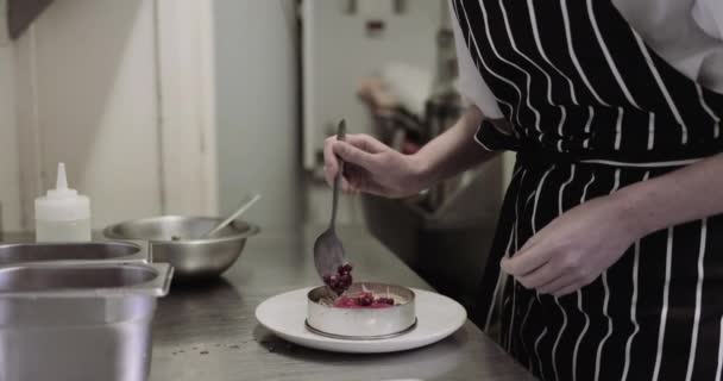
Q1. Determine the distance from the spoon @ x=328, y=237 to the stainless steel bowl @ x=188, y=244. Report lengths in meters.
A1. ~0.23 m.

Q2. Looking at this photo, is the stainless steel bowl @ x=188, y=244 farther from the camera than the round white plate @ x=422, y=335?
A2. Yes.

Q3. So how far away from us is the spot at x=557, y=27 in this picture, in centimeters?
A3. ~171 cm.

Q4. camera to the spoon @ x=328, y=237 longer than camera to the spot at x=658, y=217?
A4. Yes.

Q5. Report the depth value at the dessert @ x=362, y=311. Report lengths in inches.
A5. ~65 in.

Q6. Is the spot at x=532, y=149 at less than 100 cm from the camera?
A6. No.

